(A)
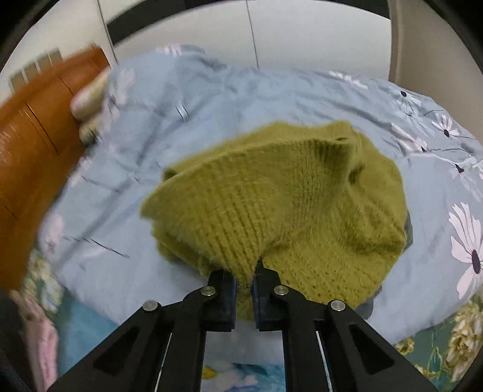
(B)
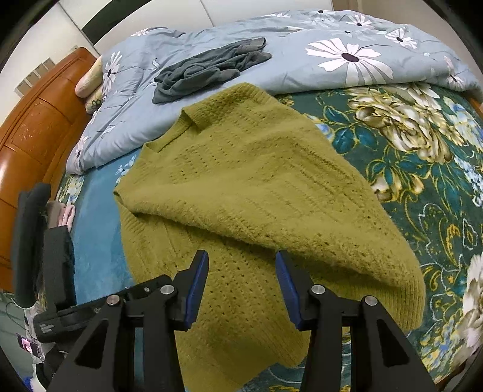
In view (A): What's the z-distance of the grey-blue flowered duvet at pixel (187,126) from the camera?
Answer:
52.1cm, roughly.
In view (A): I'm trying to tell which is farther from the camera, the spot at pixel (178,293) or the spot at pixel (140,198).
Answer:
It would be the spot at pixel (140,198).
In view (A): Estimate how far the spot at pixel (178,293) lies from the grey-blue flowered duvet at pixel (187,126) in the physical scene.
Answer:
They're about 48.1cm apart.
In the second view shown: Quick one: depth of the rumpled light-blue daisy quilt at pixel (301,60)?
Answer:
30.2cm from the camera.
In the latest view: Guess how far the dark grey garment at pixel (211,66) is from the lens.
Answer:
Around 33.7cm.
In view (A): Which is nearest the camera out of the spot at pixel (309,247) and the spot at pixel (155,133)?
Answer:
The nearer one is the spot at pixel (309,247).
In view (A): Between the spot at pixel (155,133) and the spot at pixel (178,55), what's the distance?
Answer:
38.4cm or so.
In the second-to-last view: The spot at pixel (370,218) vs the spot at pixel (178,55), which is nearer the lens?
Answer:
The spot at pixel (370,218), by the look of it.
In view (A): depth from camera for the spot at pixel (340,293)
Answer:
It's 13.7cm away.
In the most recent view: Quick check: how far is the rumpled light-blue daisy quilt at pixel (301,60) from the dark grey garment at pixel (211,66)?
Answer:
I get 20.8cm.
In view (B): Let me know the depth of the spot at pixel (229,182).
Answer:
Its depth is about 24.4cm.
